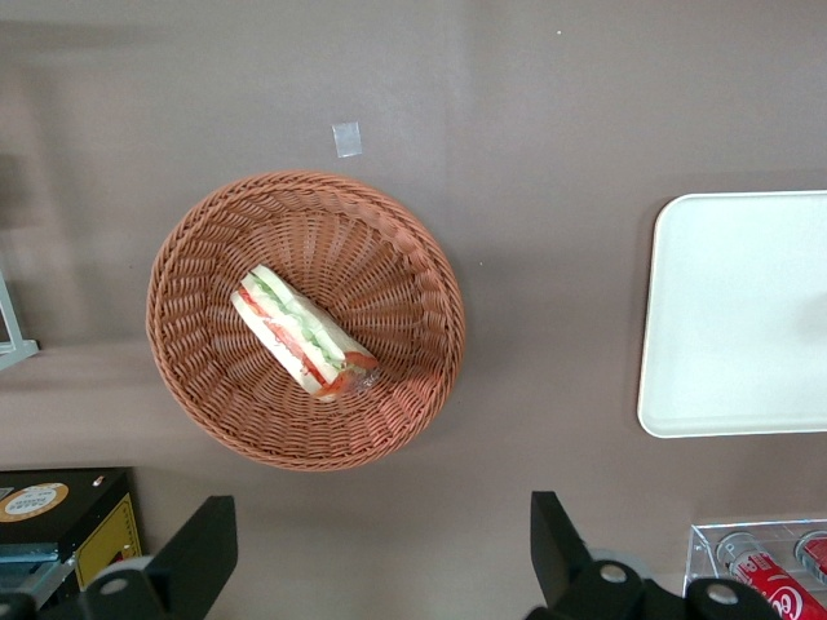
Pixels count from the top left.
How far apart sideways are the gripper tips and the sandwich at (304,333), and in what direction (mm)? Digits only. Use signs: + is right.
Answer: -82
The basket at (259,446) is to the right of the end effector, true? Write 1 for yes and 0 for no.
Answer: 0
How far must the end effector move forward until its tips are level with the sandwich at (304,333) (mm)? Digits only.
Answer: 264
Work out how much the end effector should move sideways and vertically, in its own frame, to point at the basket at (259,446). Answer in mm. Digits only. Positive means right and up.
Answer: [-146, -133]
